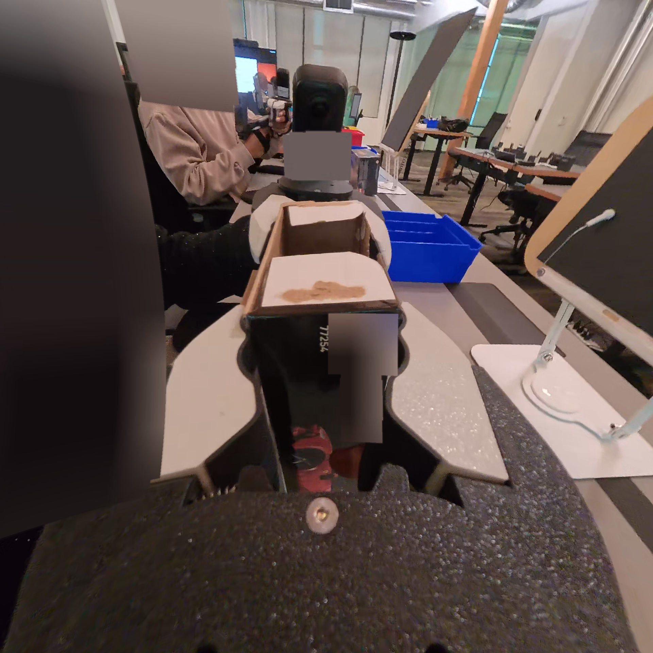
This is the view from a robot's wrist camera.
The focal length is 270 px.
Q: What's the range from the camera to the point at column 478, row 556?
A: Roughly 45 mm.
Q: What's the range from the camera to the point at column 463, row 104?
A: Roughly 4356 mm.
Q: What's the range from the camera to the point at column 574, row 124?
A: Roughly 4446 mm.
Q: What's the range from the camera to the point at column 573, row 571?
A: Roughly 46 mm.
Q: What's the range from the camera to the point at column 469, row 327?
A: Roughly 539 mm.
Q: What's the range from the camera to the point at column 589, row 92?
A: Roughly 4209 mm.
